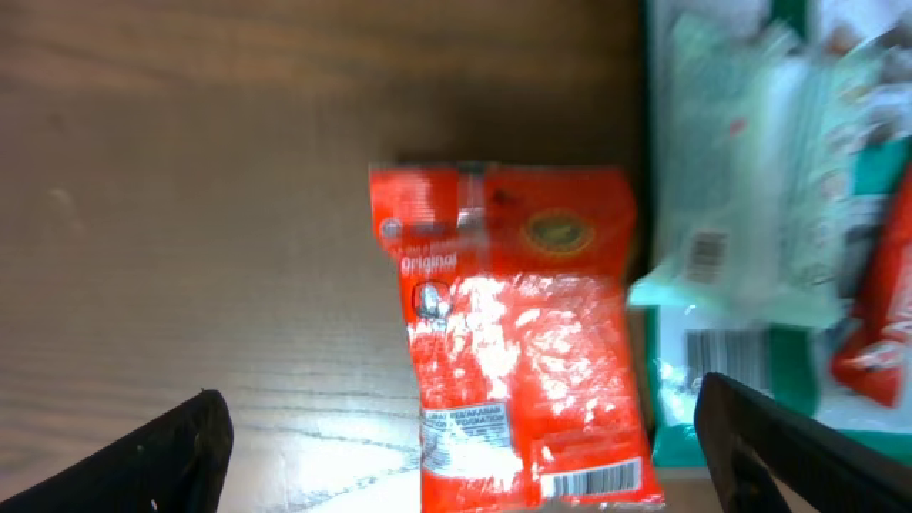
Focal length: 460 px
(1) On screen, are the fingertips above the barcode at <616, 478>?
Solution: Yes.
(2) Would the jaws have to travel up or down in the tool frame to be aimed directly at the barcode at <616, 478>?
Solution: Move down.
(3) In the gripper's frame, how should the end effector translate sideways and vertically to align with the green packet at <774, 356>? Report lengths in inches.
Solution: It's 5.9 in right and 2.4 in down.
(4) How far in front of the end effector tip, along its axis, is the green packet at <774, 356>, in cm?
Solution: Around 10.2 cm to go.
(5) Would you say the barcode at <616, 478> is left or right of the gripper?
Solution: Right, I think.
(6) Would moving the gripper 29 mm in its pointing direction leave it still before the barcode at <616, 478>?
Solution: Yes.
